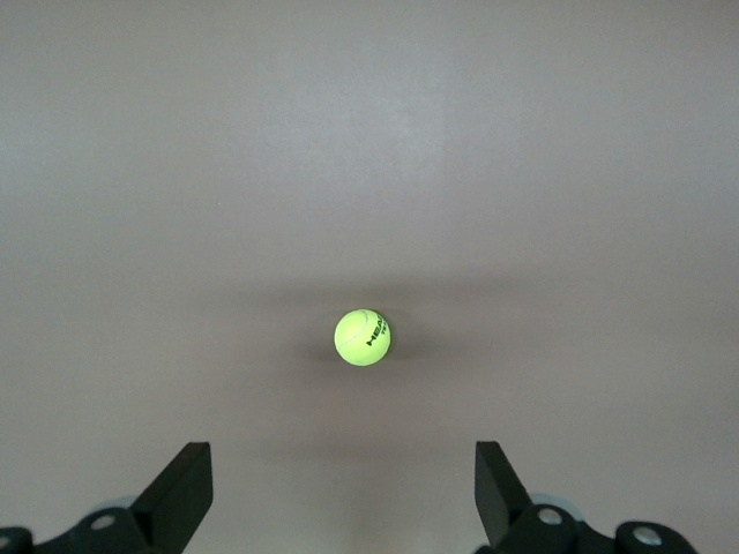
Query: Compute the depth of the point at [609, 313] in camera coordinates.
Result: Approximately 0.551m.
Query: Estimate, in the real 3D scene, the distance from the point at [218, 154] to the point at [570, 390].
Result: My estimate is 0.527m.
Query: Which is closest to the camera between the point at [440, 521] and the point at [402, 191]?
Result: Closer: the point at [402, 191]
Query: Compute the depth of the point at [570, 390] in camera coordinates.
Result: Depth: 0.571m.
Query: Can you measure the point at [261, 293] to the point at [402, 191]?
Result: About 0.215m.
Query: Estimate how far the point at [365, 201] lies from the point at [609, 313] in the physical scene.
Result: Approximately 0.331m.
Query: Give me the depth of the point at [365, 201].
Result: Roughly 0.535m from the viewpoint.
